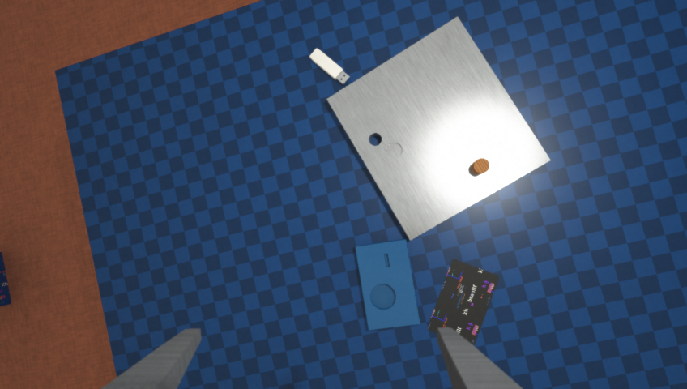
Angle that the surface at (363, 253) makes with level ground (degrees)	0
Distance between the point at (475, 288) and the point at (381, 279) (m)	0.11
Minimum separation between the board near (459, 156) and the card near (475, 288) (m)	0.04
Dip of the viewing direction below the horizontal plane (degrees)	81
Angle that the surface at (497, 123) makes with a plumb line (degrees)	90
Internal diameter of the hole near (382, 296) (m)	0.03
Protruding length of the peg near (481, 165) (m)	0.02
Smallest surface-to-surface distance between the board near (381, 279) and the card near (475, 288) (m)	0.01
